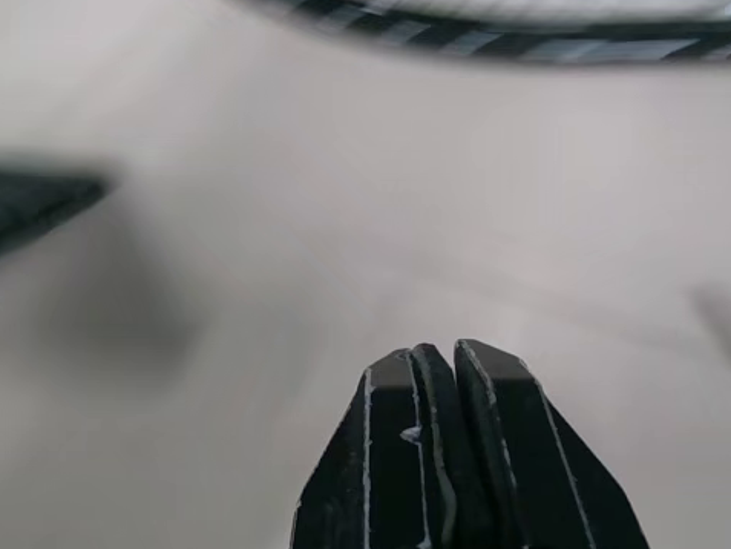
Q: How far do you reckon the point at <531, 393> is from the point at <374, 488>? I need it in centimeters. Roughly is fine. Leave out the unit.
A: 2
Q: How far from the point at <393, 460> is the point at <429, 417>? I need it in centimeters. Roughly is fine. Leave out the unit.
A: 1
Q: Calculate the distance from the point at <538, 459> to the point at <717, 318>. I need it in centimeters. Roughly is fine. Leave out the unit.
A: 15
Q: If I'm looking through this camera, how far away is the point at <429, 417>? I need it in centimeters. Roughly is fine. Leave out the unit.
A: 7
